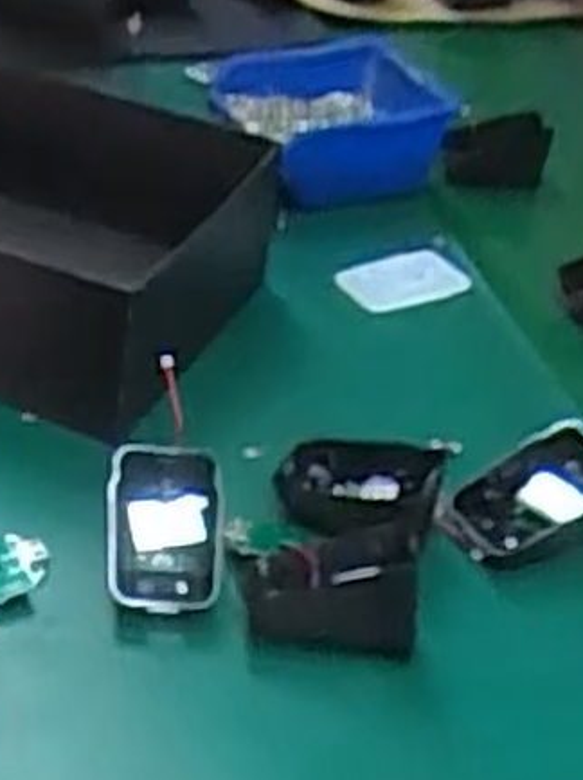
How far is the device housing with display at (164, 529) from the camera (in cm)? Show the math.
Opposite edges: (164, 445), (164, 615)
Actual size ≈ 7.0 cm
Size in pixels = 615 - 445 = 170 px
Focal length ≈ 1400 px
Depth = focal length * actual size / size in pixels = 1400 * 7.0 / 170 = 57.6 cm
